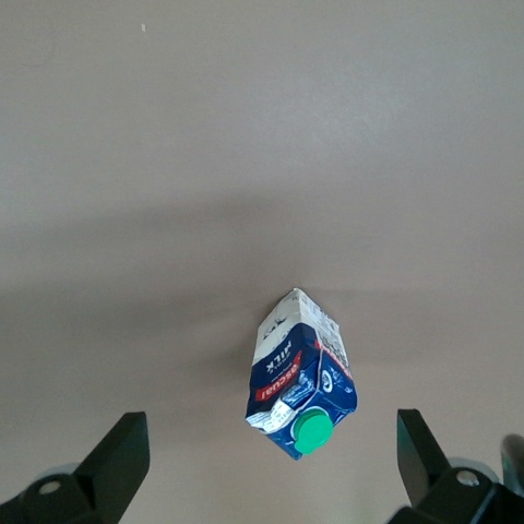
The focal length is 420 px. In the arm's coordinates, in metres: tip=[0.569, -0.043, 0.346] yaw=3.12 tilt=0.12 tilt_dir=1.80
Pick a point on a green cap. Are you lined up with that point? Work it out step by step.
Green cap: at (313, 426)
Where the gripper would land: (279, 246)
Error right in the image ≈ 0.026 m
Error up in the image ≈ -0.106 m
Image right, in the arm's axes = (cos(yaw), sin(yaw)) = (cos(3.12), sin(3.12)) = (-1.000, 0.022)
Image up, in the arm's axes = (-sin(yaw), cos(yaw)) = (-0.022, -1.000)
Move = error right · image right + error up · image up = 0.026 · (-1.000, 0.022) + (-0.106) · (-0.022, -1.000) = (-0.024, 0.107) m
Target = tip + move = (0.569, -0.043) + (-0.024, 0.107) = (0.545, 0.064) m
Distance to move = √((-0.024)² + 0.107²) = 0.110 m
Lined up (within 0.02 m)? 0.110 ≥ 0.02, so no
